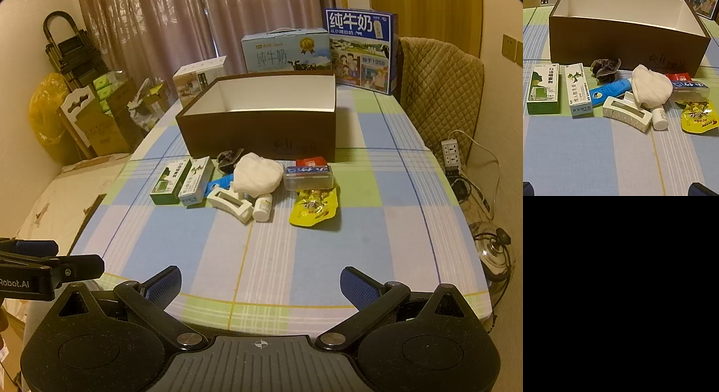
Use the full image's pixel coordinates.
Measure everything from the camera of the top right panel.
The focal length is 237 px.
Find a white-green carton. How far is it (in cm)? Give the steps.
Position in the image: (578, 91)
Opposite edges: (567, 91), (587, 87)
Size in the image = sqrt((587 - 567)**2 + (91 - 87)**2) = 20 px
Actual size ~ 3.8 cm
Depth = focal length * actual size / size in the image = 237 * 3.8 / 20 = 45.0 cm
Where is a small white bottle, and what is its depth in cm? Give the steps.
Position in the image: (659, 118)
Opposite edges: (656, 108), (662, 130)
Size in the image = sqrt((662 - 656)**2 + (130 - 108)**2) = 23 px
Actual size ~ 4.2 cm
Depth = focal length * actual size / size in the image = 237 * 4.2 / 23 = 43.3 cm
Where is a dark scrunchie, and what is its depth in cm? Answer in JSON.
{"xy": [605, 69], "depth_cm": 46.2}
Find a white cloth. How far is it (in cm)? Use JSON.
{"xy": [651, 86], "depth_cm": 41.6}
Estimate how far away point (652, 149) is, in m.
0.40
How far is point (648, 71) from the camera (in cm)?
43.4
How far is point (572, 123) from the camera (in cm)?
41.3
